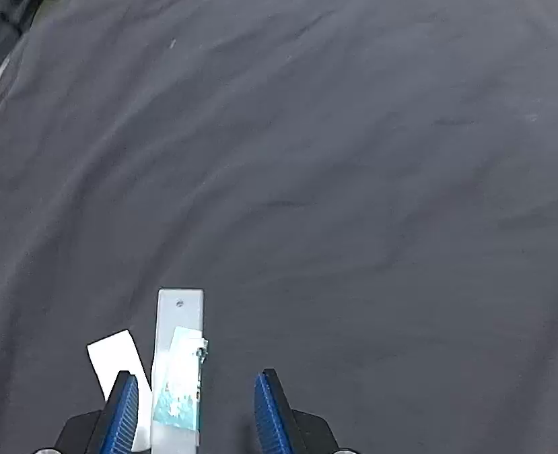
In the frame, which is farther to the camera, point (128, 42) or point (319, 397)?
point (128, 42)

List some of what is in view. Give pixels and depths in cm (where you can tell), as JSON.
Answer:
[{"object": "dark bed cover", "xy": [371, 102], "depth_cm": 22.0}, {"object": "clear plastic wrapper strip", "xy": [177, 372]}, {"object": "white paper scrap", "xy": [113, 359], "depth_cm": 14.3}]

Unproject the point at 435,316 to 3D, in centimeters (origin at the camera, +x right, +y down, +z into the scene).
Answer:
(6.1, 3.2, 15.0)

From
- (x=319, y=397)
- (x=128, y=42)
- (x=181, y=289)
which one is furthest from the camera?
(x=128, y=42)

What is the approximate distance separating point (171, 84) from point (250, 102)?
2.10 inches

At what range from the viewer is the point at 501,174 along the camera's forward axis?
0.621 ft

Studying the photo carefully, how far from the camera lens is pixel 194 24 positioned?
284 mm

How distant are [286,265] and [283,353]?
0.036 metres

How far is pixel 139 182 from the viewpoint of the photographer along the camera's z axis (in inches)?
7.63

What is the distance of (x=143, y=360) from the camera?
0.468 ft

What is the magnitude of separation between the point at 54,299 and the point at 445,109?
0.224 m

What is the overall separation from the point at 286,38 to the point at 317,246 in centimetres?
16.6

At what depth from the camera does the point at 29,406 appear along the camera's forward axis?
0.131m

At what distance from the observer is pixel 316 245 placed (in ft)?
0.556

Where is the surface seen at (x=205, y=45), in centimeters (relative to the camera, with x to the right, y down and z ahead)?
(-4.5, -12.6, 26.3)

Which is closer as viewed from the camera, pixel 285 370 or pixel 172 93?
pixel 285 370

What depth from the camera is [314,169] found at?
193 millimetres

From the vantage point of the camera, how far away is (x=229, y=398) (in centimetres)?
13.5
